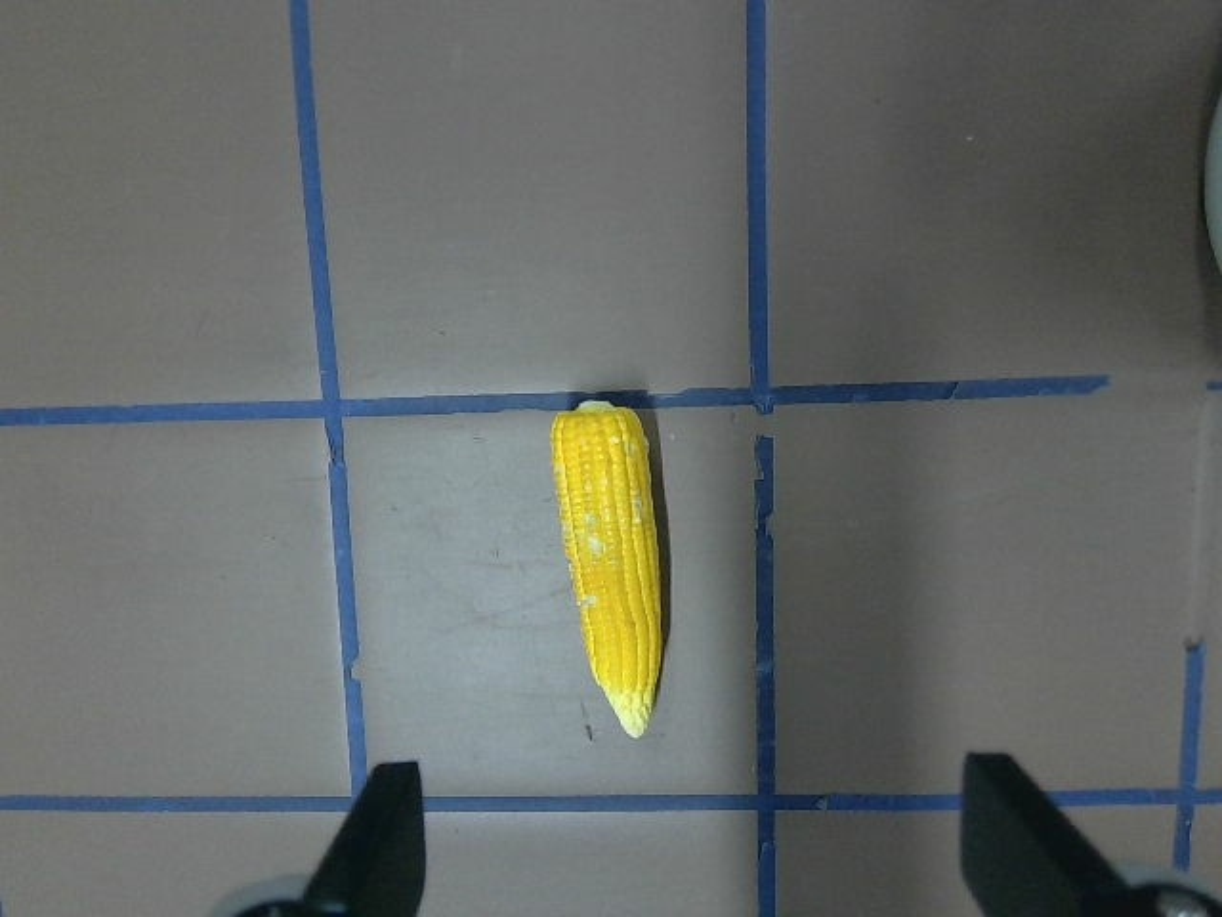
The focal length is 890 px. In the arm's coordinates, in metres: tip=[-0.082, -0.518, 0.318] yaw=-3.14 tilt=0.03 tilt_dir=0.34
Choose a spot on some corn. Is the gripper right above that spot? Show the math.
Corn: pixel (600, 447)
Going straight down, the gripper lands at: (662, 488)
Offset right in the image ~ -0.032 m
Offset up in the image ~ 0.029 m
Image right, in the arm's axes = (cos(yaw), sin(yaw)) = (cos(-3.14), sin(-3.14)) = (-1.000, -0.002)
Image up, in the arm's axes = (-sin(yaw), cos(yaw)) = (0.002, -1.000)
Move = offset right * image right + offset up * image up = -0.032 * (-1.000, -0.002) + 0.029 * (0.002, -1.000) = (0.032, -0.029) m
Goal = tip + move = (-0.082, -0.518) + (0.032, -0.029) = (-0.050, -0.547) m
Length of the move = sqrt(0.032**2 + (-0.029)**2) = 0.043 m
Lined up (within 0.02 m)? 0.043 >= 0.02, so no
